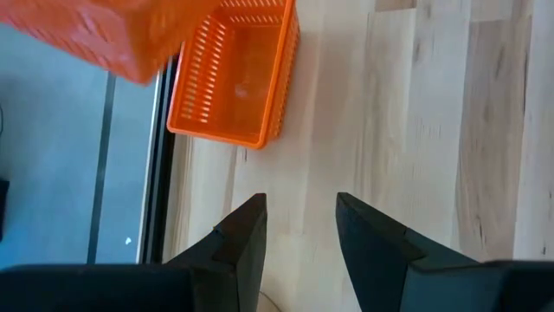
depth at the point at 119,168: 5 ft
depth at the point at 122,239: 5 ft
depth at the point at 97,102: 5 ft
depth at the point at 5,174: 6 ft
depth at the point at 105,242: 5 ft
depth at the point at 157,200: 1 ft
the point at 122,239 → the point at 97,102 length: 3 ft
